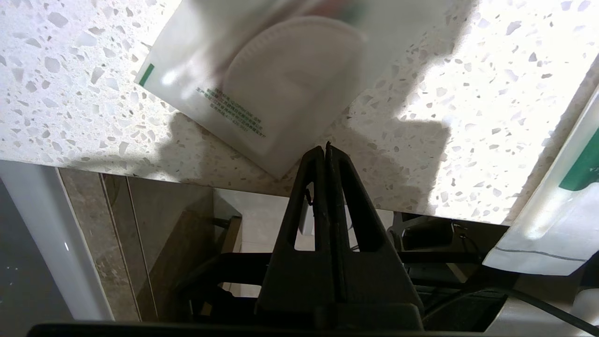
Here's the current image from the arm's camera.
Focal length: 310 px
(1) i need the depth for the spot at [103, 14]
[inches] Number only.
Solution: 4.1
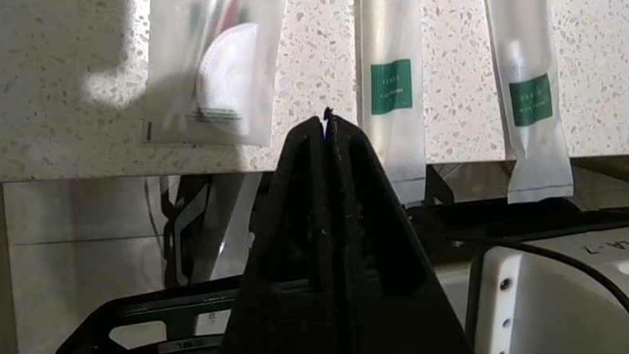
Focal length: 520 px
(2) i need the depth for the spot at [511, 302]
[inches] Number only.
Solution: 16.4
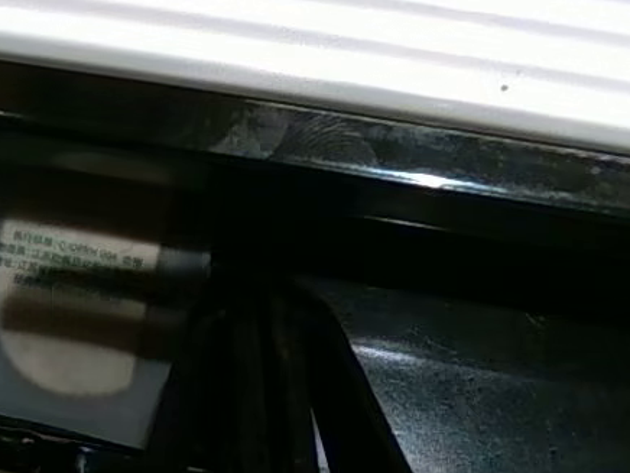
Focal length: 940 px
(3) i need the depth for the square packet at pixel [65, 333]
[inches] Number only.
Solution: 5.7
